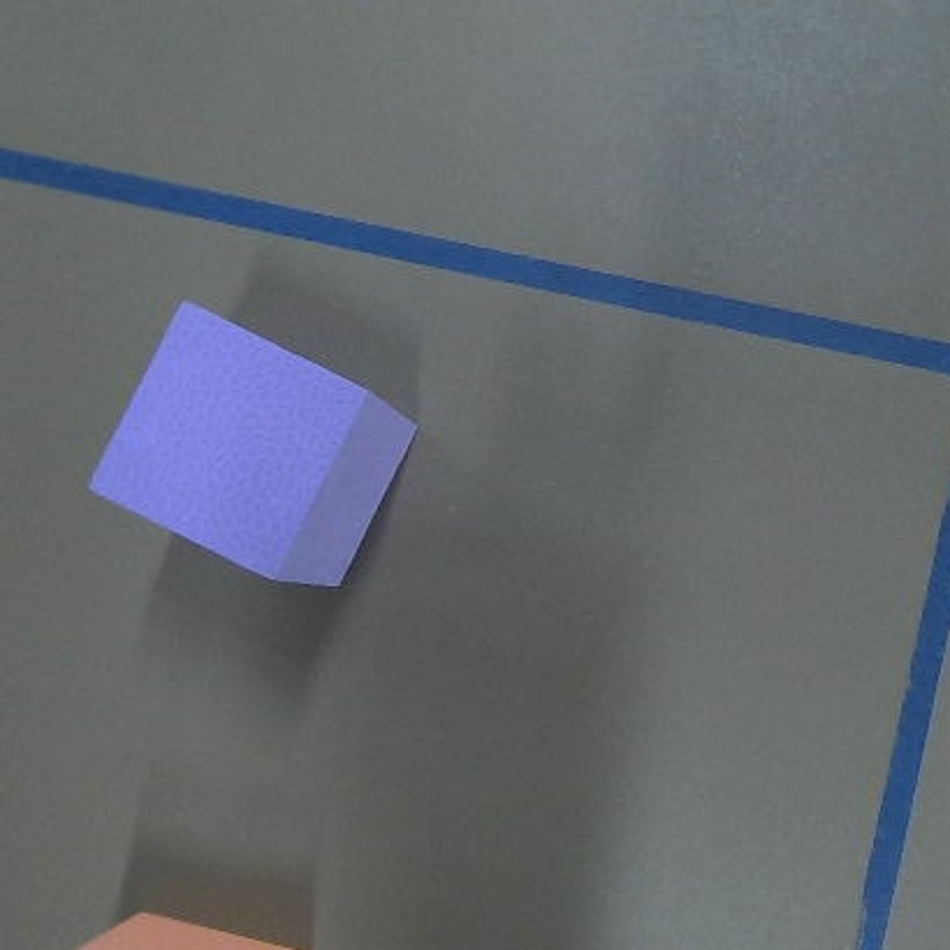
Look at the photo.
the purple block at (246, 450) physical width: 8.0 cm.
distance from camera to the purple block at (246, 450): 30.5 cm.
